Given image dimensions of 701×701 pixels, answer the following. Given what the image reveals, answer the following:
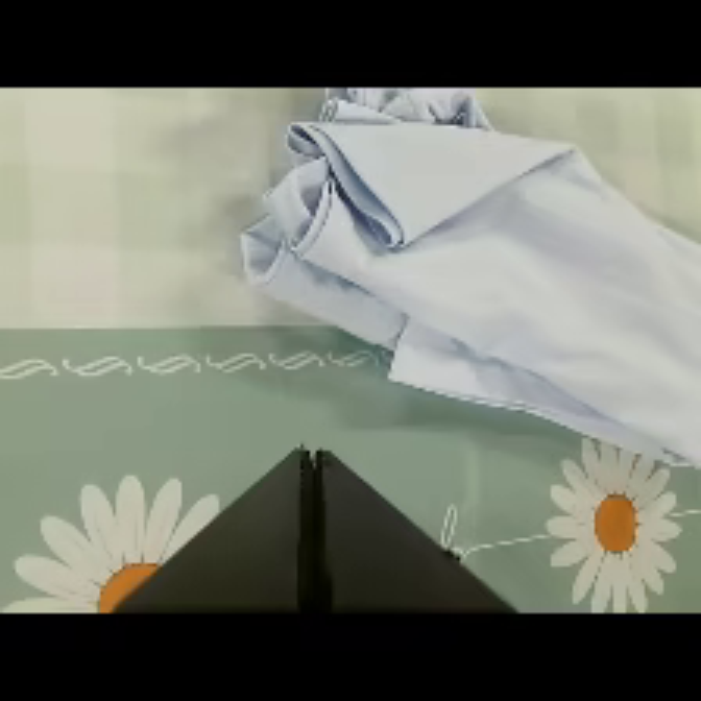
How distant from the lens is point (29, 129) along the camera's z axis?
0.351 metres

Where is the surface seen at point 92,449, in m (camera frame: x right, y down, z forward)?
(-0.109, 0.040, 0.349)

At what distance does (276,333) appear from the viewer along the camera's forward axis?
397 mm

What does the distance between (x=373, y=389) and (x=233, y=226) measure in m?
0.118

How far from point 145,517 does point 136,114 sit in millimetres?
199

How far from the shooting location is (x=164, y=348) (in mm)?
370

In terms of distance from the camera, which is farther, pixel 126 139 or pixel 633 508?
pixel 633 508

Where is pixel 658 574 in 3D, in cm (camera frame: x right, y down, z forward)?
(22.3, 14.3, 50.6)

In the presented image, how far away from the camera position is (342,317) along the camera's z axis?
40.4cm

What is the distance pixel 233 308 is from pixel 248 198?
6.0 cm

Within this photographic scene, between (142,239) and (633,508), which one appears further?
(633,508)

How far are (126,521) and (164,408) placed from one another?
0.183 feet

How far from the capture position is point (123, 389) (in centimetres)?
35.9

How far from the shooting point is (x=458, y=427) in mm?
444

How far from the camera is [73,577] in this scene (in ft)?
1.114

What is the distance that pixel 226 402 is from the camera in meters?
0.381

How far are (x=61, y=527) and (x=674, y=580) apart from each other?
0.403 m

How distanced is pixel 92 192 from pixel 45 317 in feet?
0.214

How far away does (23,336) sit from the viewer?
1.120 feet

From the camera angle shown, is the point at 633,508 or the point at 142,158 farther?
the point at 633,508

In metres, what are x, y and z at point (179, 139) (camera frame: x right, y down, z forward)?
(-0.075, -0.114, 0.383)
